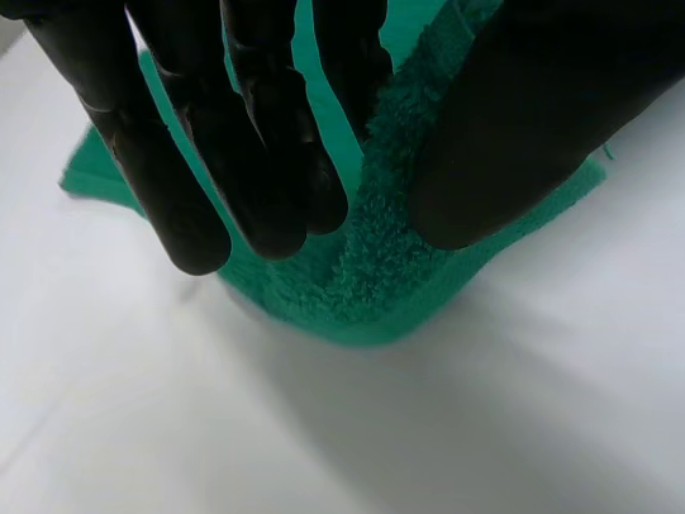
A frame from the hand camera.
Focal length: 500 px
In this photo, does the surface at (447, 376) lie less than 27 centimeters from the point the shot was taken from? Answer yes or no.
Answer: yes
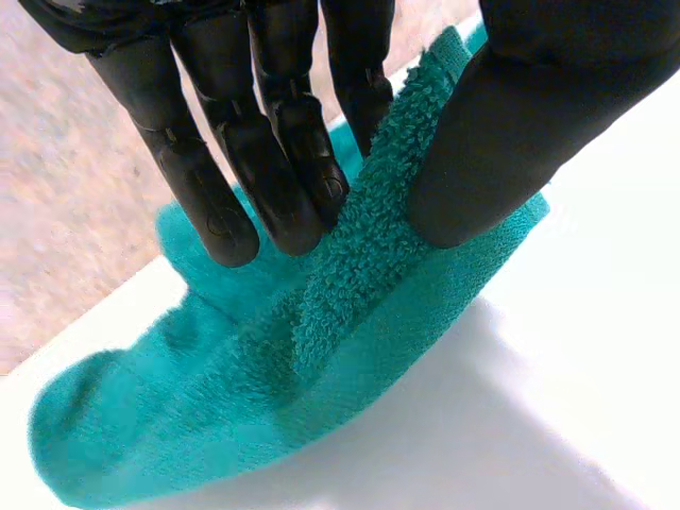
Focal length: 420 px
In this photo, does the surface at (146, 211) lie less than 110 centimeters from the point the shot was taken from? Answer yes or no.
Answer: yes
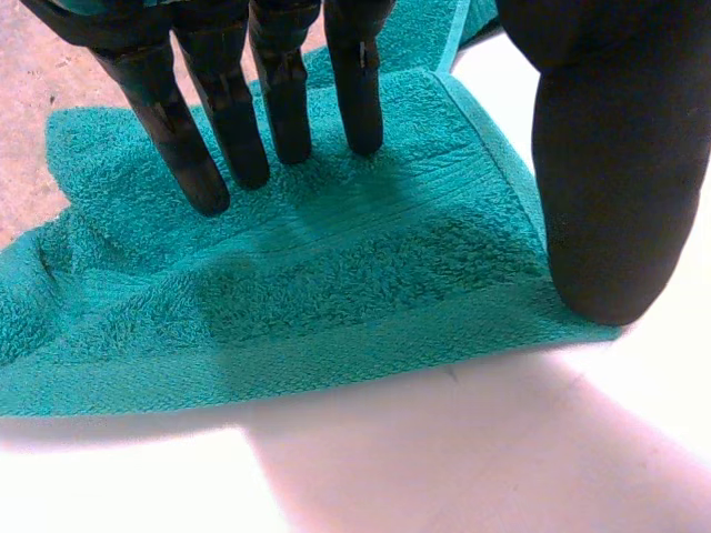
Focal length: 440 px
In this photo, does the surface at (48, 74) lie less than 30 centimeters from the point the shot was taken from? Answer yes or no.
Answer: no
